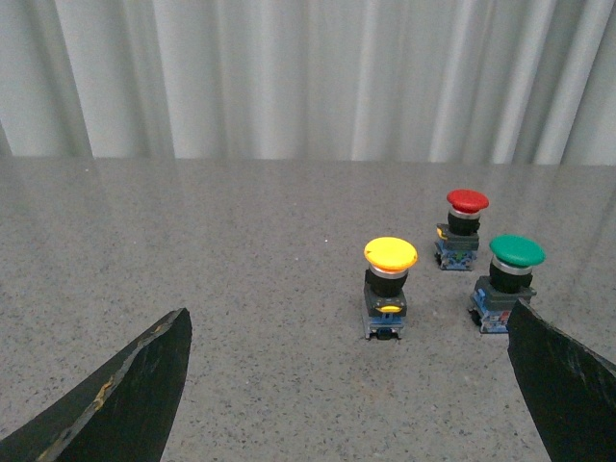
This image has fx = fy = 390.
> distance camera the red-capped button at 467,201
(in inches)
14.0 inches
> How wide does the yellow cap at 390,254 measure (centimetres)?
3.8 centimetres
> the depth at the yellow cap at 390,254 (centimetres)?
27.7 centimetres
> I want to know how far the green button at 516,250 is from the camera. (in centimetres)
28.1 centimetres
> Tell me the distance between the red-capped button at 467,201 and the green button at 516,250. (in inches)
3.4 inches
